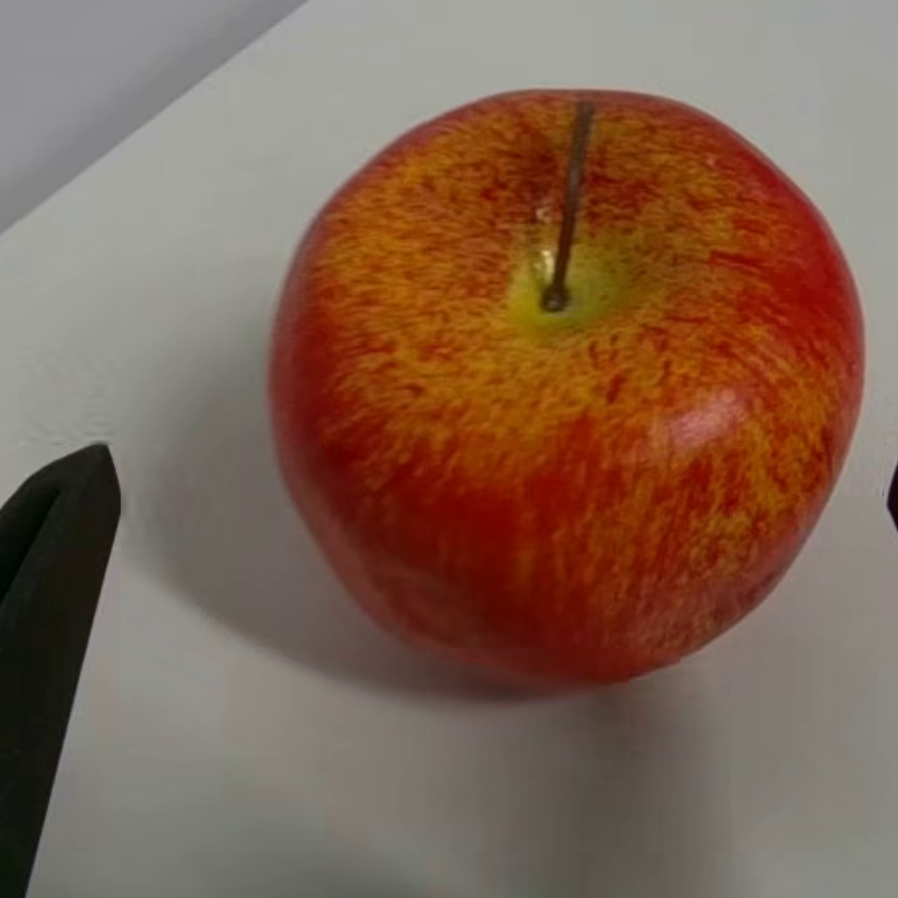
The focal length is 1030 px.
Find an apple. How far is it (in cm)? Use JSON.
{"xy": [563, 442], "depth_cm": 11.4}
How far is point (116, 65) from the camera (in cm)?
26.0
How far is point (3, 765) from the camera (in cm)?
8.5
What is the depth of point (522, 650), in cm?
13.0
